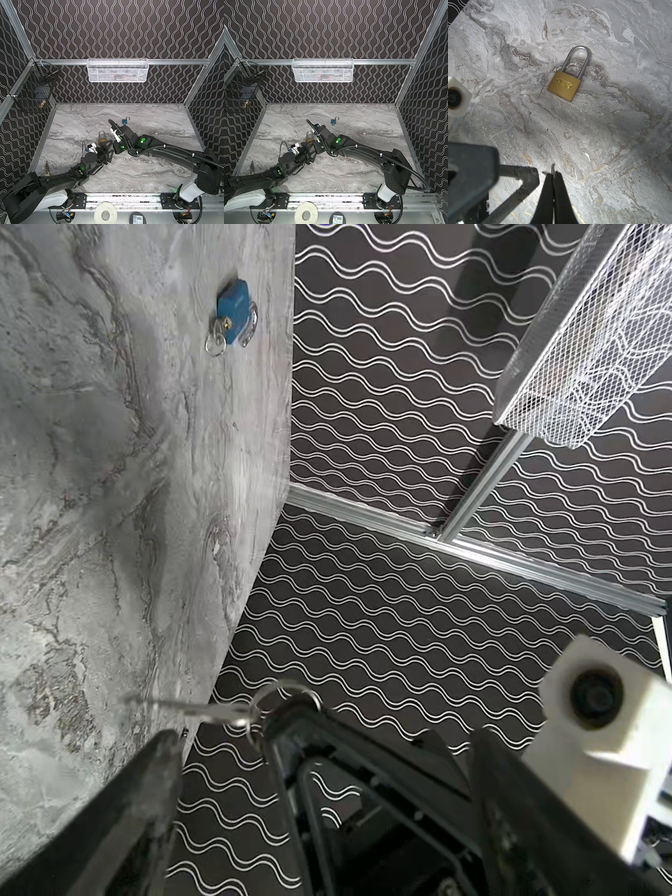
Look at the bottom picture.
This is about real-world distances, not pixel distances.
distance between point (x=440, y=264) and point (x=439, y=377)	15.7 cm.
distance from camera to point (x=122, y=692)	33.6 cm.
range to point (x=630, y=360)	40.3 cm.
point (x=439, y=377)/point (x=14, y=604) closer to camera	Point (x=14, y=604).
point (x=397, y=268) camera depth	47.8 cm.
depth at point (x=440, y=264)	46.3 cm.
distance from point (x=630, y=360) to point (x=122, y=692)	60.2 cm.
